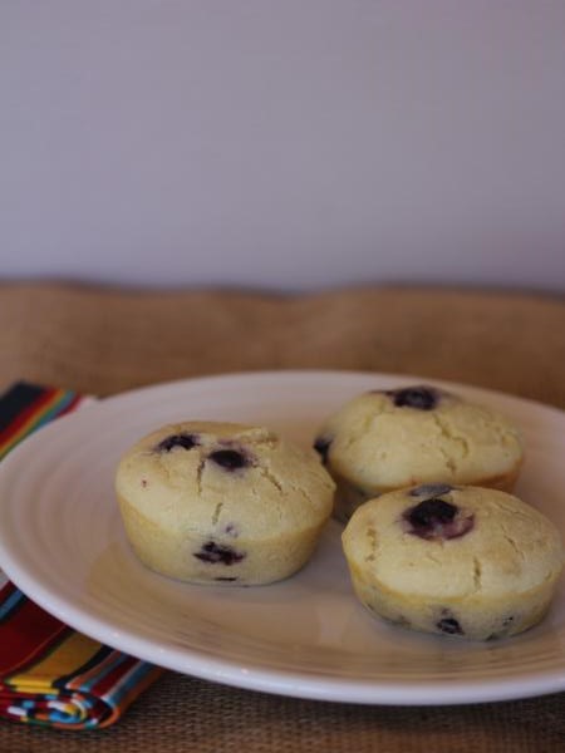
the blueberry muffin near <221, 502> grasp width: 6.9 cm.
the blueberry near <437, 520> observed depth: 50.4 cm.
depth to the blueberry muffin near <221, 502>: 51.7 cm.
